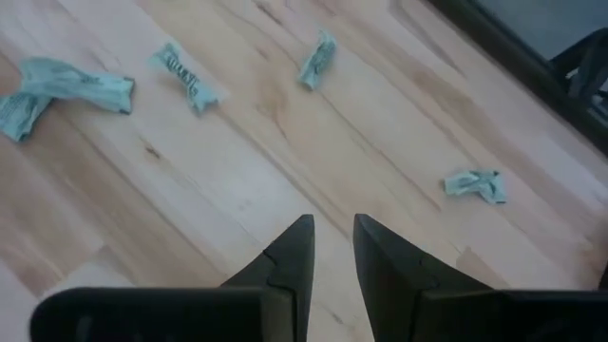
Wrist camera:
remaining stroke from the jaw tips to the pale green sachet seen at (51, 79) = 4 in.
